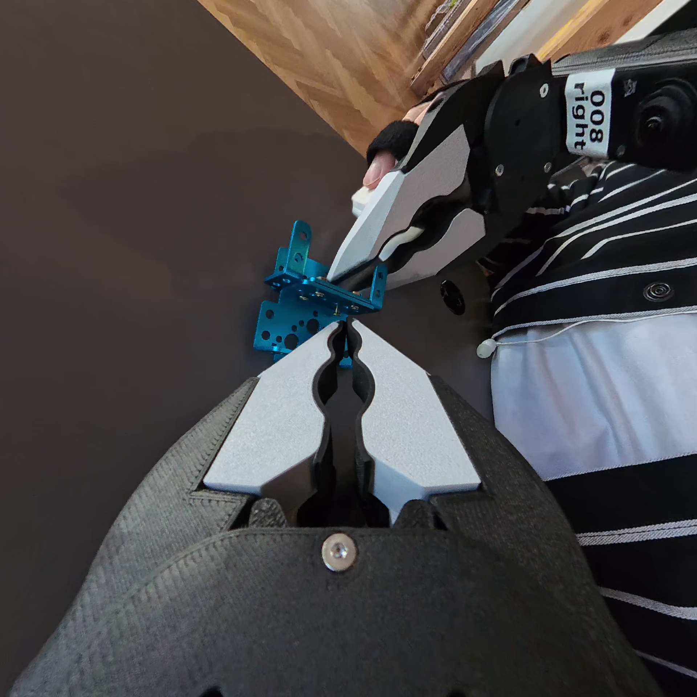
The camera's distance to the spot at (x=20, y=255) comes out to 10.0 cm.
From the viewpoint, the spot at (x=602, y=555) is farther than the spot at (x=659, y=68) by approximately 4.9 cm.
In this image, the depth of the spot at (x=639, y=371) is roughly 18.7 cm.
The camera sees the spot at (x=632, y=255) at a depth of 21.0 cm.
